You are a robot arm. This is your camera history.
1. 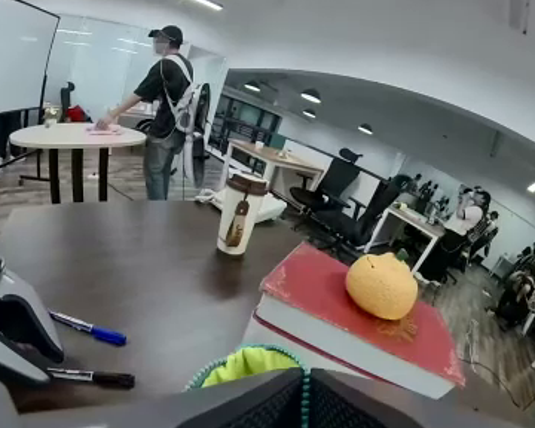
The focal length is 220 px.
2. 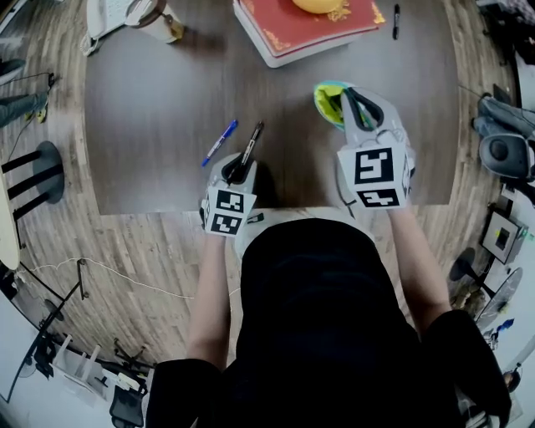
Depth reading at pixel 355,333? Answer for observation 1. Pixel 355,333 sits about 0.201 m away.
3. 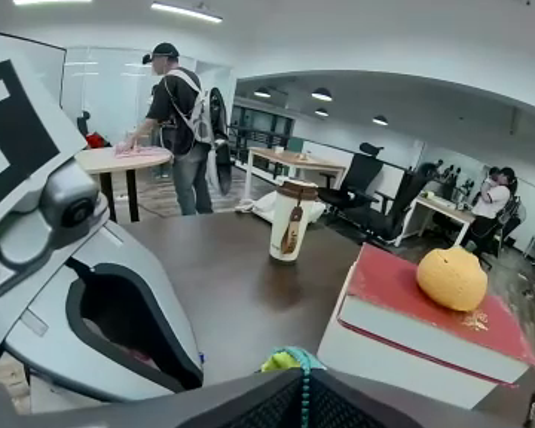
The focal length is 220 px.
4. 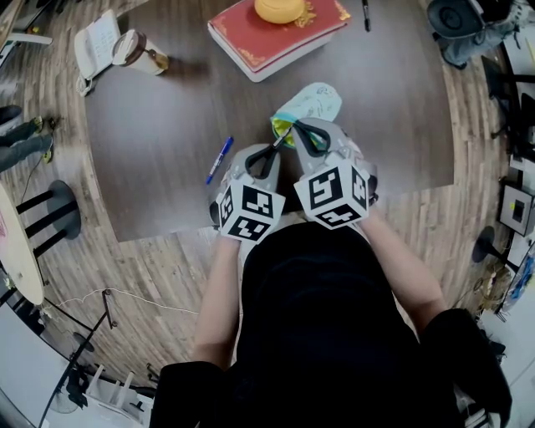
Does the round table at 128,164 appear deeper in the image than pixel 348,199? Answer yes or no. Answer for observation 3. no
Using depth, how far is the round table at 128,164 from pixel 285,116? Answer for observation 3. Close to 5.692 m.
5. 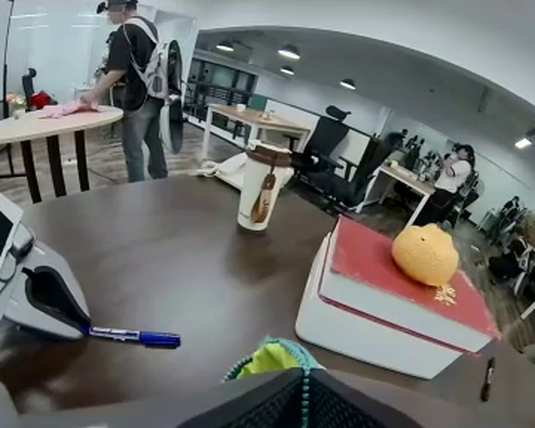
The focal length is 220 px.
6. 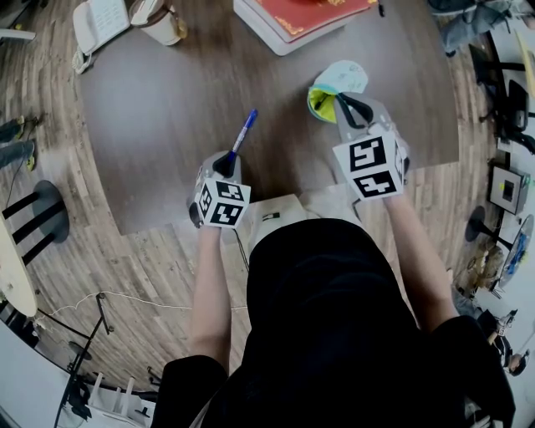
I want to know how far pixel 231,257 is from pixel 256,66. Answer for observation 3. About 5.031 m apart.
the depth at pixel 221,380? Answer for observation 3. Around 0.230 m.
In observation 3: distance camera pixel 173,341 Estimated at 0.120 m.
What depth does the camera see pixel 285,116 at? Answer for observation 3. Its depth is about 6.348 m.
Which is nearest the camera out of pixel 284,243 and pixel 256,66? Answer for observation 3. Pixel 284,243, it seems.
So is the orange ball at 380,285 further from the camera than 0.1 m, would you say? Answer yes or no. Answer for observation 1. yes
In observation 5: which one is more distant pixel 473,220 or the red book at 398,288 That's pixel 473,220.
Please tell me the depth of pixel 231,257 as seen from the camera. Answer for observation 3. 0.504 m or so.
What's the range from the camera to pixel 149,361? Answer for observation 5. The camera is 0.218 m from pixel 149,361.
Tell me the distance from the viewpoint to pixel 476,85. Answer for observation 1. Close to 1.694 m.
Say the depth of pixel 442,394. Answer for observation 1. Estimated at 0.163 m.
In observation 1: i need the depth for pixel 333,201 Depth: 2.538 m.
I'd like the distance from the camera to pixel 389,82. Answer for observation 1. It's about 2.424 m away.
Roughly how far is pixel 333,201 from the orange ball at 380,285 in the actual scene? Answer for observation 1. The distance is about 2.399 m.
